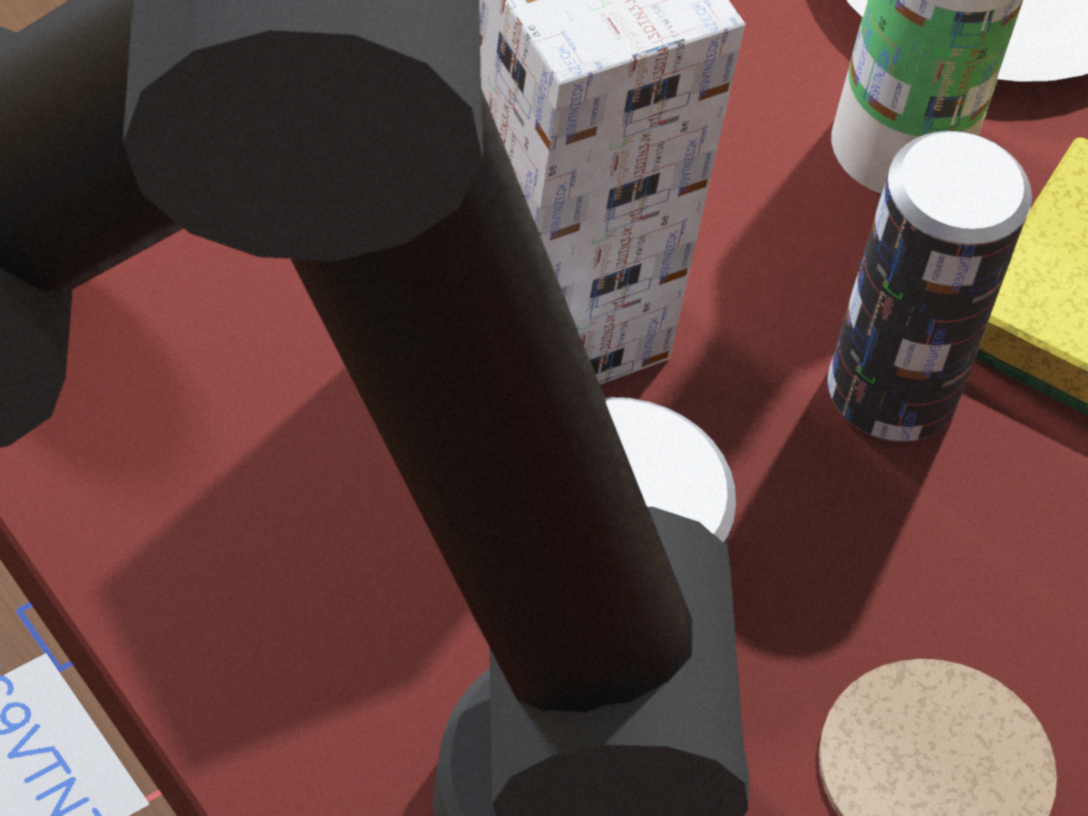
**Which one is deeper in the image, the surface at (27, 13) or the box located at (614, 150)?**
The surface at (27, 13).

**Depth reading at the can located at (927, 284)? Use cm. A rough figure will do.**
110 cm.

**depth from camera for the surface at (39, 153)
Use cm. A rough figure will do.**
74 cm.

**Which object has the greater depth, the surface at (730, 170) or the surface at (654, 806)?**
The surface at (730, 170).

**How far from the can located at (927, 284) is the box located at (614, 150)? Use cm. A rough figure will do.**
13 cm.

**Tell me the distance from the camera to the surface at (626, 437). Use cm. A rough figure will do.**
113 cm.

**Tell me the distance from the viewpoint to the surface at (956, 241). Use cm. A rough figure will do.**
107 cm.

